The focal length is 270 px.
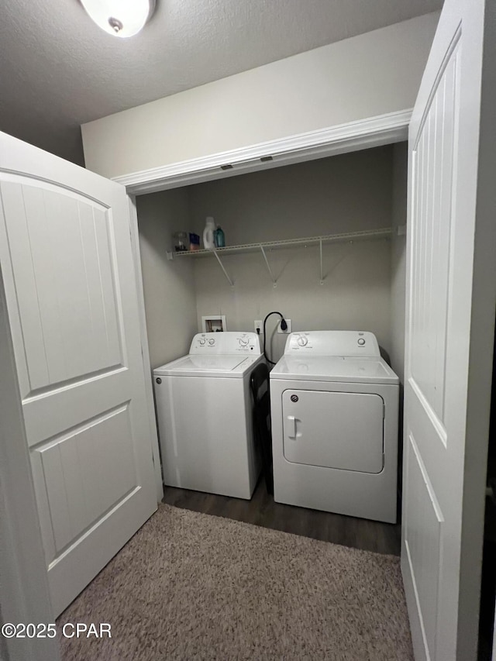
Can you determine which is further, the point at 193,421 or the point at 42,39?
the point at 193,421

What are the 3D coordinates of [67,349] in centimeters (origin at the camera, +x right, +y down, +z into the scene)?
(-81, 9, 122)

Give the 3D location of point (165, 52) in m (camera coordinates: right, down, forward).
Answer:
(-0.36, -1.21, 1.17)

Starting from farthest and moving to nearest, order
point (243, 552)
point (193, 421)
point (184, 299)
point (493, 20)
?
1. point (184, 299)
2. point (193, 421)
3. point (243, 552)
4. point (493, 20)

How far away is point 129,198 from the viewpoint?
1596mm

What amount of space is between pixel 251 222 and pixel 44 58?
1500 mm

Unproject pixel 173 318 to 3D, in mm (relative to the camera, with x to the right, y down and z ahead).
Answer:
(-607, -101, 2199)

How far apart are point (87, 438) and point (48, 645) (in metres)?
0.88

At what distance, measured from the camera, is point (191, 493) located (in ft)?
6.29

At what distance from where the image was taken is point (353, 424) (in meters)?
1.54

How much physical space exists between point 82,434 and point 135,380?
0.39m

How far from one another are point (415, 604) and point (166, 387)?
1578mm

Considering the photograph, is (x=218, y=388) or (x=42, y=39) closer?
(x=42, y=39)

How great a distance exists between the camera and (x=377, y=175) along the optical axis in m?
1.98

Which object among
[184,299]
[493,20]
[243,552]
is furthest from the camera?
[184,299]

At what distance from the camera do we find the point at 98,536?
1.35 m

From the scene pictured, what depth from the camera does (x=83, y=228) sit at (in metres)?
1.30

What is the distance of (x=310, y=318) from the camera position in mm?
2252

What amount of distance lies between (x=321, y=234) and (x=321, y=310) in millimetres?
606

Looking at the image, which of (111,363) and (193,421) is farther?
(193,421)

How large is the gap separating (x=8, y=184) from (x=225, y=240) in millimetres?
1539

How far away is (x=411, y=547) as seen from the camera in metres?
1.06

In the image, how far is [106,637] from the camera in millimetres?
1104
